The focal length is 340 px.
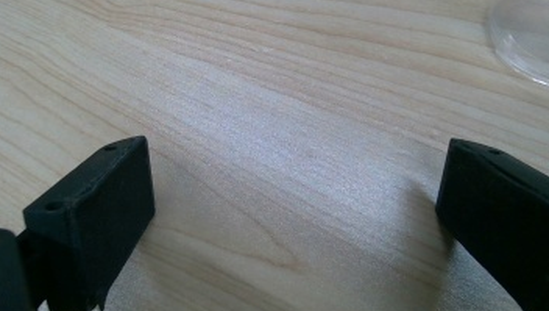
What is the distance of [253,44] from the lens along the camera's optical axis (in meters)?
0.126

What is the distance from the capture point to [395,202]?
0.102m

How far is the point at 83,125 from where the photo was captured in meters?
0.110

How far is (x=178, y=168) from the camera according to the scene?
0.343 feet

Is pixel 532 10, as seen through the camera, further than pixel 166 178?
Yes

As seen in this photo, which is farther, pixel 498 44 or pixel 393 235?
pixel 498 44

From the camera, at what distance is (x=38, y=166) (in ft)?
0.340

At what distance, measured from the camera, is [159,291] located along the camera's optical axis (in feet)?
0.296

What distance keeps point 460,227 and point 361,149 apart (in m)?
0.037

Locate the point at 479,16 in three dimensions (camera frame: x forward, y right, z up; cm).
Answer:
(13.5, 8.2, 5.6)

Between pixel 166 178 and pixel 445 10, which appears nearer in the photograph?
pixel 166 178

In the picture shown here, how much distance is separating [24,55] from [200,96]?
0.228 feet

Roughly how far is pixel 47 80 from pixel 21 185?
0.039m

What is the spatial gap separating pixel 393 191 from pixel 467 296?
0.107 ft

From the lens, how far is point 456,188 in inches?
3.27

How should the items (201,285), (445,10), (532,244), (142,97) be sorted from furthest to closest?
(445,10), (142,97), (201,285), (532,244)

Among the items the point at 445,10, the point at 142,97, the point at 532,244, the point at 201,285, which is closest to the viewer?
the point at 532,244

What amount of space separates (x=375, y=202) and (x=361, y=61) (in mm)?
53

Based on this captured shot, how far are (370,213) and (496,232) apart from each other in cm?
3.4

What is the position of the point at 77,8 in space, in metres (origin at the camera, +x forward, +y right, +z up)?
(0.131, -0.079, 0.059)

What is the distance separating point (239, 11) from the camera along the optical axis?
13.3cm

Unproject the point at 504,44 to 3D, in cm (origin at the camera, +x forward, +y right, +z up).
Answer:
(12.9, 8.7, 4.2)

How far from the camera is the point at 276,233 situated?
97 millimetres
